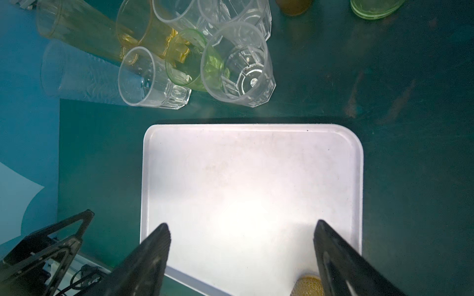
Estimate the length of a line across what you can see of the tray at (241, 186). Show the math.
Actual size ≈ 39.3 cm
Edges: (141, 210), (362, 210)
Size in the image = 362 - 141 = 221 px
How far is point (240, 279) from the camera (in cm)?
26.7
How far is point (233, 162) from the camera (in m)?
0.28
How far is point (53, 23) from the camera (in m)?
0.26
